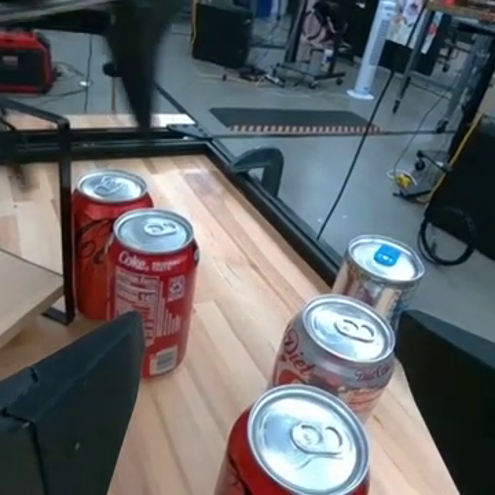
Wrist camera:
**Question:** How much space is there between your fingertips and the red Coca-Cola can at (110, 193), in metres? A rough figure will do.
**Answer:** around 0.26 m

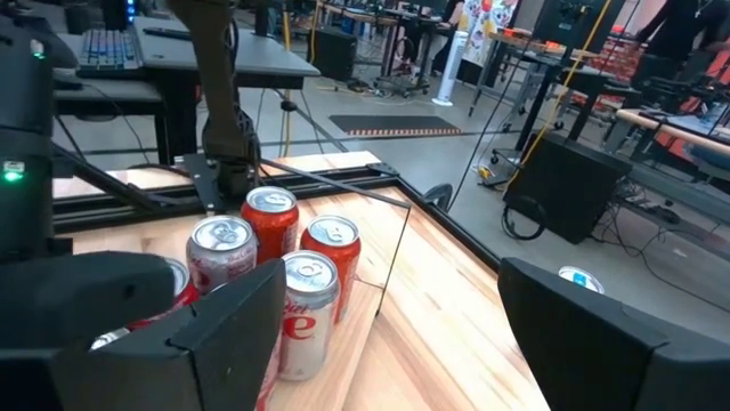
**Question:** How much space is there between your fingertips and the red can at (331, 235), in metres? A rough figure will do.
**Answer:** around 0.28 m

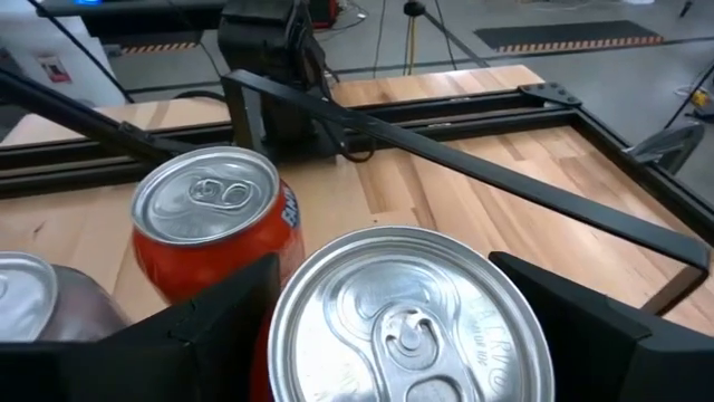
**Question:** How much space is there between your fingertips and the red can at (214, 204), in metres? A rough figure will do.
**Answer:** around 0.07 m

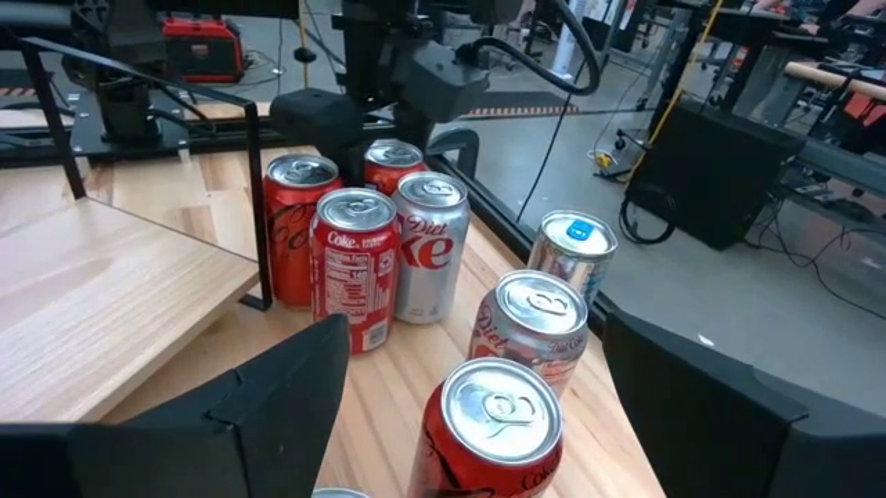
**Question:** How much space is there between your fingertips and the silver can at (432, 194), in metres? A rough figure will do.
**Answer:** around 0.24 m

